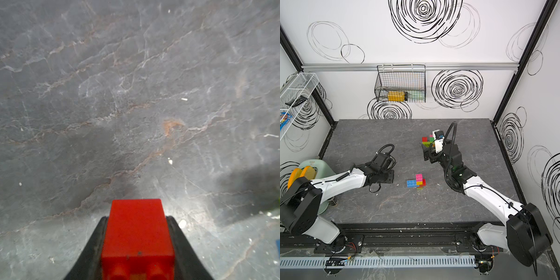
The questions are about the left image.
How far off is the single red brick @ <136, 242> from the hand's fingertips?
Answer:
2.5 cm away.
